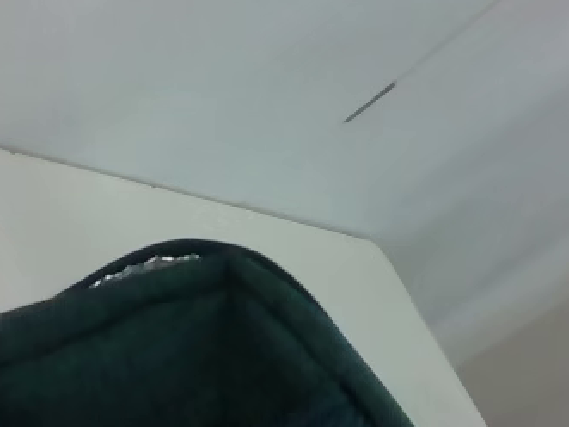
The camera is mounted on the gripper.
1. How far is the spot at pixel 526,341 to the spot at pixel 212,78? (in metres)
~1.098 metres.
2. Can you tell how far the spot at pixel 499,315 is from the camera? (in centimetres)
~148.1 centimetres.
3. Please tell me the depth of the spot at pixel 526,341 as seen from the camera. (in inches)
~62.3 inches.
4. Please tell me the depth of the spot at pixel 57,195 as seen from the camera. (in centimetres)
~57.8 centimetres.
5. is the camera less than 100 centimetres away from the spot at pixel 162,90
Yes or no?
Yes.
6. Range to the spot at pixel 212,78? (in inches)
~23.5 inches.
